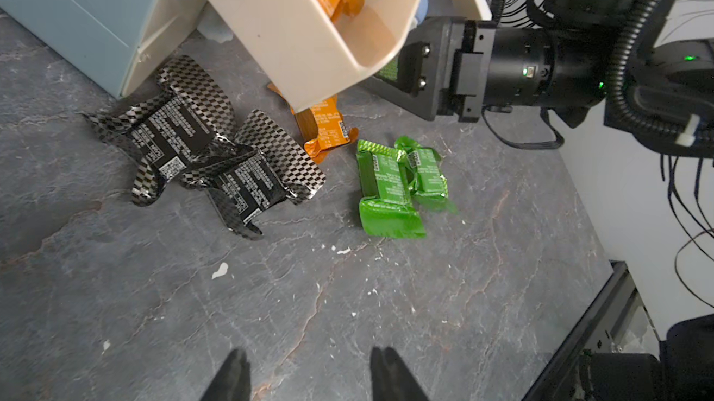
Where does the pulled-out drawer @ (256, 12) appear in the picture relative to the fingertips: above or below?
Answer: above
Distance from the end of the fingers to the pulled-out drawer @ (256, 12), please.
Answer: 10.7 cm
